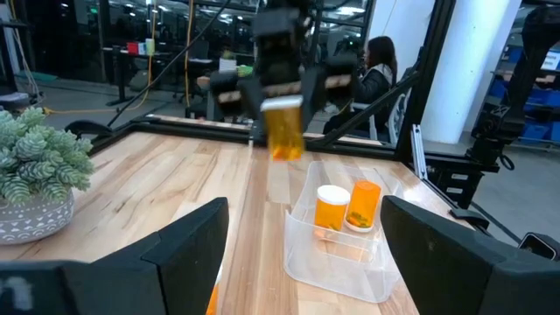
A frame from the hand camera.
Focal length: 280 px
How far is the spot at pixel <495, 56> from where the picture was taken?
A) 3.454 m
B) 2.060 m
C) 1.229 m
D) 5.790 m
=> A) 3.454 m
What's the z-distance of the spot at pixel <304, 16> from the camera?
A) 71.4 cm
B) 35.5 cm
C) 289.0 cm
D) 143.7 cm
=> B) 35.5 cm
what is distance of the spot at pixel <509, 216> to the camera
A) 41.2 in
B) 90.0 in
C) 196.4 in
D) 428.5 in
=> B) 90.0 in
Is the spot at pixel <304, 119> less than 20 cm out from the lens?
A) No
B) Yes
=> A) No
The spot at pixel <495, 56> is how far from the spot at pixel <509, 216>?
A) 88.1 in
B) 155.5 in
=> A) 88.1 in
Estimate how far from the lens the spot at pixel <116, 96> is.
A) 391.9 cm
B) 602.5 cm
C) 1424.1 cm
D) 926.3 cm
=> A) 391.9 cm
